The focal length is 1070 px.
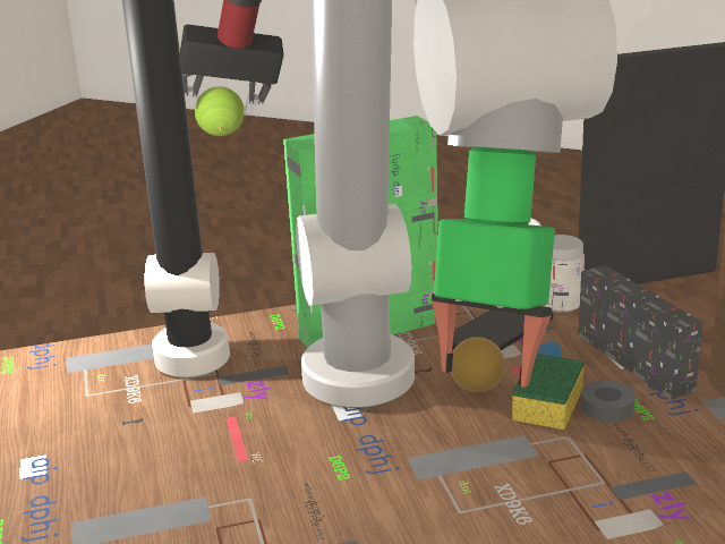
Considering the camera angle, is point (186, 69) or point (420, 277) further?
point (186, 69)

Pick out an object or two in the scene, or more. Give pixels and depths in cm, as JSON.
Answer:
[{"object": "sponge", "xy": [548, 392], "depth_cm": 122.6}, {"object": "ball", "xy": [477, 364], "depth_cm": 127.0}, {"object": "box", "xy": [640, 331], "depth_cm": 129.8}]

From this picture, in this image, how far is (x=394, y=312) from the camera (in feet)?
4.713

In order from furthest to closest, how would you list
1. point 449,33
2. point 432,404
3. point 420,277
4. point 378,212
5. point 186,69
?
1. point 186,69
2. point 420,277
3. point 432,404
4. point 378,212
5. point 449,33

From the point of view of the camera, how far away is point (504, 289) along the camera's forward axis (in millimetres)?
766

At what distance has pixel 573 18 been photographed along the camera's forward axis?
73.4 cm

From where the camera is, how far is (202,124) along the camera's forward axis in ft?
5.676

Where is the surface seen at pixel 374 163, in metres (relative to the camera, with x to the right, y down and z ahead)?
(0.013, -0.117, 1.164)

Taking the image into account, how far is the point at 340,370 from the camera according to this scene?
1303mm

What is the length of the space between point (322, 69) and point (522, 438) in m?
0.468

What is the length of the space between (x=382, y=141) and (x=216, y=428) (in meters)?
0.392

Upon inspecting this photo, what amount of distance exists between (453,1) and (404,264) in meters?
0.539

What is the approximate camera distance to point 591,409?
124.2cm

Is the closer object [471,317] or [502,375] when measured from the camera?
[502,375]

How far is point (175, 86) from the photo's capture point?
1.242m

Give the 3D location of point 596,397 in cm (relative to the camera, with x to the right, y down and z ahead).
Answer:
(27.3, 14.6, 125.2)

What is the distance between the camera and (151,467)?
119.6cm

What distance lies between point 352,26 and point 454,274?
375 millimetres
